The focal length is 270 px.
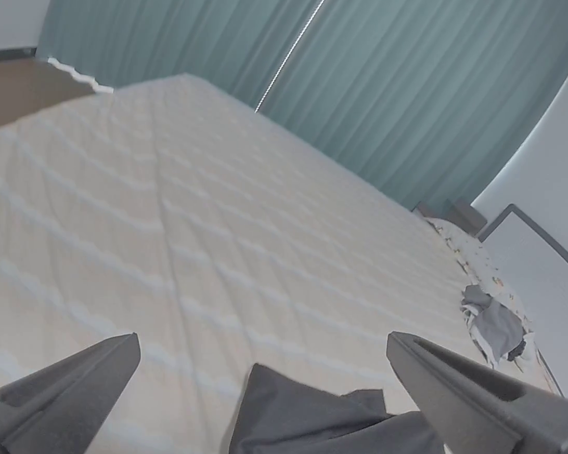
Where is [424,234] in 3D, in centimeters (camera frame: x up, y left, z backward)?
(-4.4, -69.0, -125.9)

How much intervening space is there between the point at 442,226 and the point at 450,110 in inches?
28.89

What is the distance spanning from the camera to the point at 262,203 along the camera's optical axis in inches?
22.29

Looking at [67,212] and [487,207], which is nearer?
[67,212]

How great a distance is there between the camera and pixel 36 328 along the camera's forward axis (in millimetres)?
168

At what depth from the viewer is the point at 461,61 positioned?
1.300 meters

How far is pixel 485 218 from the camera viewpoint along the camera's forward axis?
1654 mm

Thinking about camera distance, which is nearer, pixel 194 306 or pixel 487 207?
pixel 194 306

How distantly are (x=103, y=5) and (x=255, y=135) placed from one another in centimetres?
142.8

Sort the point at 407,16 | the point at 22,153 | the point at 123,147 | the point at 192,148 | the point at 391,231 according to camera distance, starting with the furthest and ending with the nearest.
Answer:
1. the point at 407,16
2. the point at 391,231
3. the point at 192,148
4. the point at 123,147
5. the point at 22,153

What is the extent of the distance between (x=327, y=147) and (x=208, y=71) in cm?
85.6

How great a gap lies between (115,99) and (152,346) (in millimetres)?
563

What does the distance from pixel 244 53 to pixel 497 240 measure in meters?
1.905

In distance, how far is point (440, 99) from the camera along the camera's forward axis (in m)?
1.446

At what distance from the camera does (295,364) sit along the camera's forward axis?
0.319 m

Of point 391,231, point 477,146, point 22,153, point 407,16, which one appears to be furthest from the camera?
point 477,146

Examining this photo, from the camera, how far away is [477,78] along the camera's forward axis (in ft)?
4.412

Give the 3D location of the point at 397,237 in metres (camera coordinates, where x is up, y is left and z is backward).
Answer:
(-0.040, -0.413, -0.958)

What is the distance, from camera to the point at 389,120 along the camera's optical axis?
1.540 meters

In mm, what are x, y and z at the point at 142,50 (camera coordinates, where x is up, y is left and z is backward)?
(1064, 845, -1299)

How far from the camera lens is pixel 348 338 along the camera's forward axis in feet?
1.343

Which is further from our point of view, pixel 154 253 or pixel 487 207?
pixel 487 207

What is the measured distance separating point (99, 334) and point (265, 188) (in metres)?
0.483
